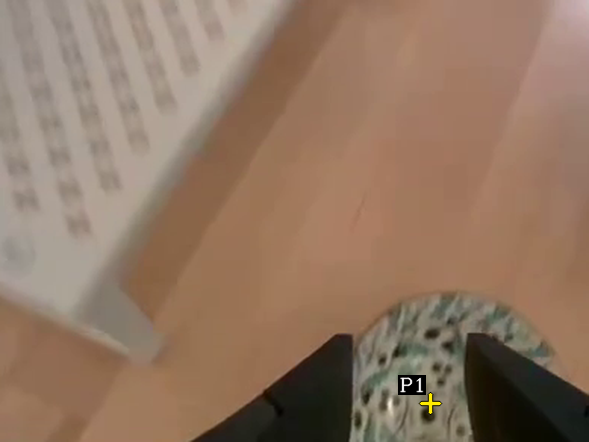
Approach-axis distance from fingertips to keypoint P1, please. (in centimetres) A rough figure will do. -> 12
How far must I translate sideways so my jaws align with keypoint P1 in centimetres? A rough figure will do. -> 3 to the right
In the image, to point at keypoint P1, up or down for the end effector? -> down
